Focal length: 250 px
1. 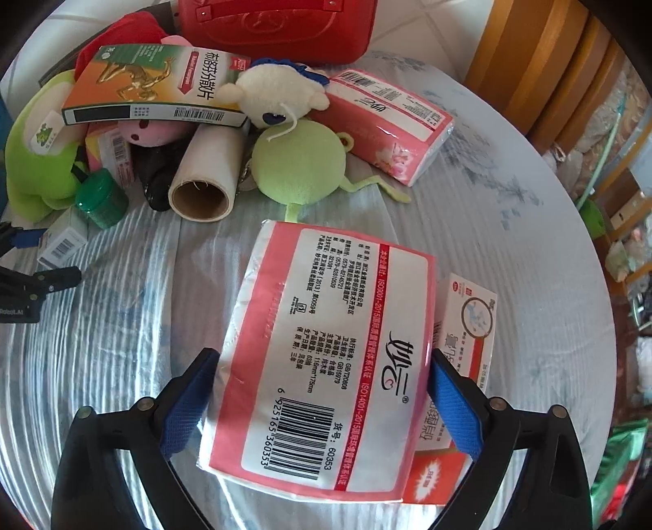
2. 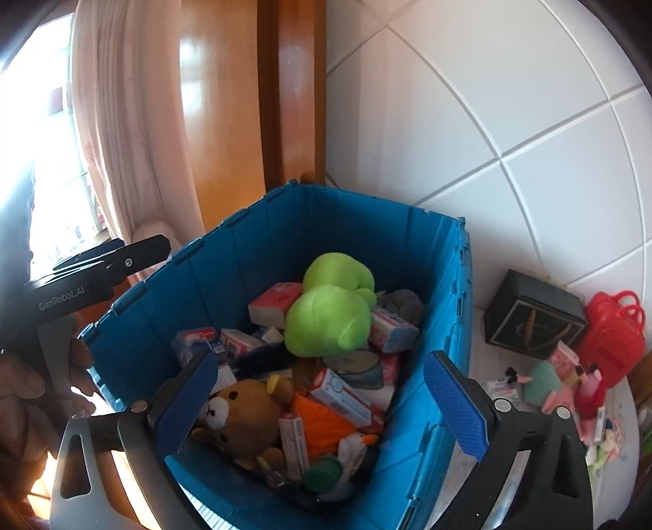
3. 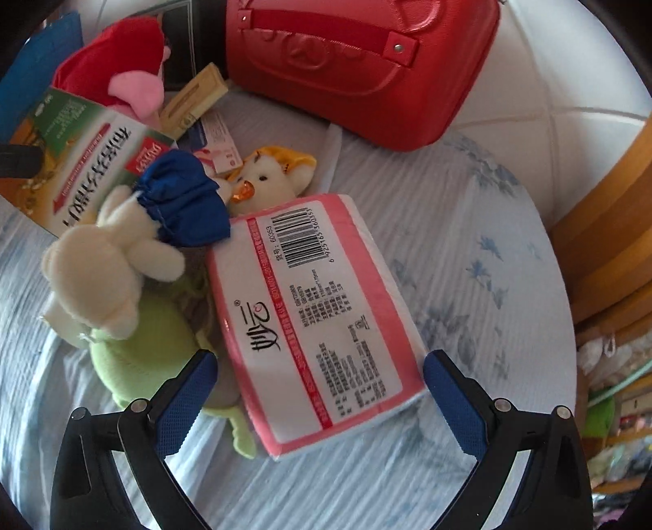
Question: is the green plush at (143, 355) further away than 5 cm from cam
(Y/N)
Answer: Y

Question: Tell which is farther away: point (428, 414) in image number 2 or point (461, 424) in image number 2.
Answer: point (428, 414) in image number 2

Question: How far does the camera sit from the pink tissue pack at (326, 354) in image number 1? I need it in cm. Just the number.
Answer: 9.1

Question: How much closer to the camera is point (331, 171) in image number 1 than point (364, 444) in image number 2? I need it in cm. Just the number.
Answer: 14.4

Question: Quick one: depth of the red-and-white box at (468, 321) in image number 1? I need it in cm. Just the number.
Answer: 12.5

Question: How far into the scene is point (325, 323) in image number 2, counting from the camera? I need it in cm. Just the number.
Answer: 33.1

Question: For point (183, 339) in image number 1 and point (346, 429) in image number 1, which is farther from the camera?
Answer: point (183, 339) in image number 1

